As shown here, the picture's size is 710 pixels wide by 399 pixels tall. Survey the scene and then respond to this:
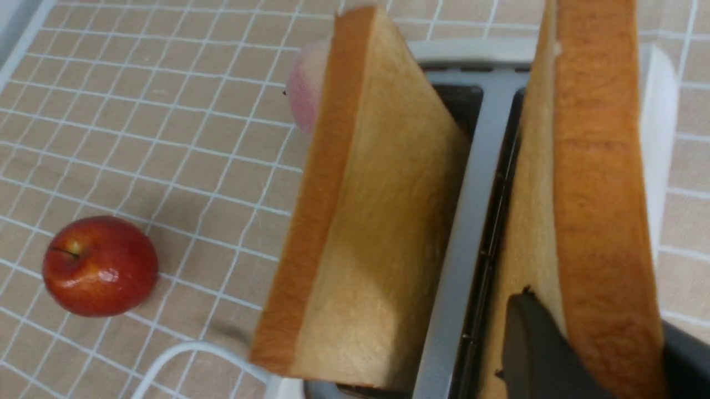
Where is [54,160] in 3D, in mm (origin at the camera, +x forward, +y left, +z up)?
(567, 350, 54)

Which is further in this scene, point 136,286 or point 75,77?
point 75,77

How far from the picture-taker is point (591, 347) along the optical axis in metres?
0.094

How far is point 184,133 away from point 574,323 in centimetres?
48.0

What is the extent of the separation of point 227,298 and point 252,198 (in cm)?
9.1

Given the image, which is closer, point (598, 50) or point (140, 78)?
point (598, 50)

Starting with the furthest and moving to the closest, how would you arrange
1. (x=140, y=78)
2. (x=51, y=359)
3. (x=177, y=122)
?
(x=140, y=78), (x=177, y=122), (x=51, y=359)

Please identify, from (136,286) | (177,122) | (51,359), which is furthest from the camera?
(177,122)

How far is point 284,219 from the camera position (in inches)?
16.81

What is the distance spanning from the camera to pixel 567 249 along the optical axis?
0.103 metres

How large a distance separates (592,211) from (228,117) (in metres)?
0.445

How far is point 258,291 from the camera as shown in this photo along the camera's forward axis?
408 millimetres

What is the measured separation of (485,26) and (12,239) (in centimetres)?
52.4

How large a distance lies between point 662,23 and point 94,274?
1.546ft

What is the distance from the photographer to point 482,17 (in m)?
0.435

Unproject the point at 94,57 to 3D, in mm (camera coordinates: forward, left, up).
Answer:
(619, 333, 186)

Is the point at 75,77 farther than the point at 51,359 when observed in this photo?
Yes

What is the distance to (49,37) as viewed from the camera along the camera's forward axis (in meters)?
0.679

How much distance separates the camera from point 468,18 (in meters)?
0.440

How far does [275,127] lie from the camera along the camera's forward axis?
0.473m

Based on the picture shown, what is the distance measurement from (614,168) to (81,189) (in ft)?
1.807

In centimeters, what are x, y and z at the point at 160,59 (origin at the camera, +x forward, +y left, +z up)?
(57.2, 23.2, 16.9)

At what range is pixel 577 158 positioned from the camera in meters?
0.108
